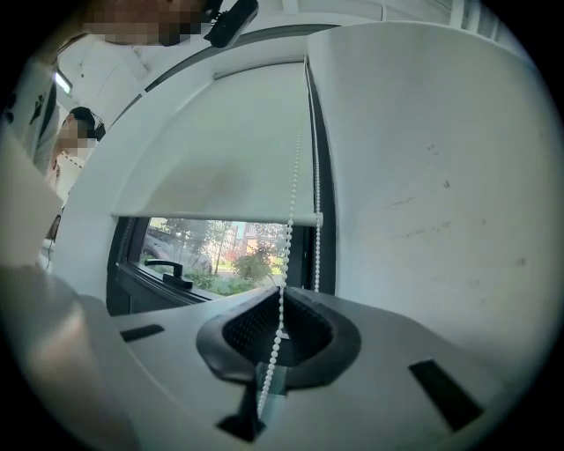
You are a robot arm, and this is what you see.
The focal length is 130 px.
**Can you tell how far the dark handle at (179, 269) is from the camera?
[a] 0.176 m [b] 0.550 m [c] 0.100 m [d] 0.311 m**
[d] 0.311 m

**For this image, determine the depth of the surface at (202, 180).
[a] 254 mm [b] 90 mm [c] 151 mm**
[a] 254 mm

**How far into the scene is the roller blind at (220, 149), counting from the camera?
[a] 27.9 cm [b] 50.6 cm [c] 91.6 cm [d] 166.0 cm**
[a] 27.9 cm

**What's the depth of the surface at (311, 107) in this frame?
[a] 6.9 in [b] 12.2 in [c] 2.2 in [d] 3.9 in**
[b] 12.2 in

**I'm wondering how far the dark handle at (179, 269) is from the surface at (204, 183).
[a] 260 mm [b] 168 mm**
[a] 260 mm

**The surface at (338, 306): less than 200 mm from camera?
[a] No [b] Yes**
[b] Yes

